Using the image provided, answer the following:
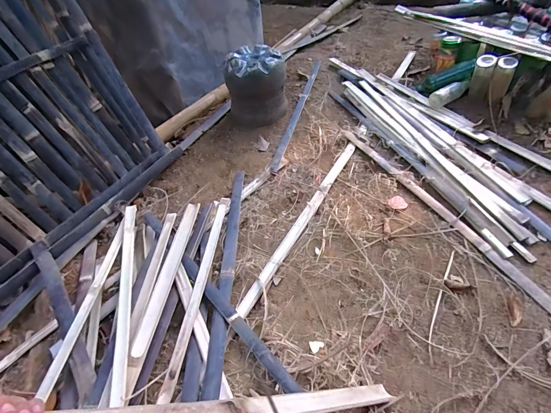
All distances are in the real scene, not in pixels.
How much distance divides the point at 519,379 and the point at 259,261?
2.049 ft

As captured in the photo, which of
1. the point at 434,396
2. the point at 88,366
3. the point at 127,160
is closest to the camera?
the point at 434,396

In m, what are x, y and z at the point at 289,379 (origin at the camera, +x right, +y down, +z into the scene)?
(0.028, 0.350, 0.651)

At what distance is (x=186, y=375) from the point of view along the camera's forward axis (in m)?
0.692

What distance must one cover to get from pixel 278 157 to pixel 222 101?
1.761ft

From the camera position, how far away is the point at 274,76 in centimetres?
122.8

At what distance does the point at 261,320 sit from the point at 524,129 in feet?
3.662

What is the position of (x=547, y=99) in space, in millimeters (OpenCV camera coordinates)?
(930, -365, 1097)

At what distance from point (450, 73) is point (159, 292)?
130.2cm

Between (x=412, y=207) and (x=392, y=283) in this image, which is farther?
(x=412, y=207)

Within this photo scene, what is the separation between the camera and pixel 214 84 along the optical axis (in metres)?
1.638

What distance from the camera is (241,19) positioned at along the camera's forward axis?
1815mm

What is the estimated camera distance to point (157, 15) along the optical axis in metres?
1.293

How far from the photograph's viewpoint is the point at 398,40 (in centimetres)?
180.6

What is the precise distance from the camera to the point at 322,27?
2.012 m

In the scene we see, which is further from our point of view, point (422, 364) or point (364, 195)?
point (364, 195)

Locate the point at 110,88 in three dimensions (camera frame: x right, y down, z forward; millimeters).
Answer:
(-578, -412, 1123)

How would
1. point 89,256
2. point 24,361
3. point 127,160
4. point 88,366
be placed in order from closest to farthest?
1. point 88,366
2. point 24,361
3. point 89,256
4. point 127,160

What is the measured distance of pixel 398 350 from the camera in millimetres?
701

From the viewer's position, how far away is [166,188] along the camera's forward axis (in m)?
1.152

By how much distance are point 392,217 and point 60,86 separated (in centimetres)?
112.2

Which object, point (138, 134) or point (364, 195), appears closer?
point (364, 195)

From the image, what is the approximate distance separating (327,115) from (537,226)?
0.810 meters
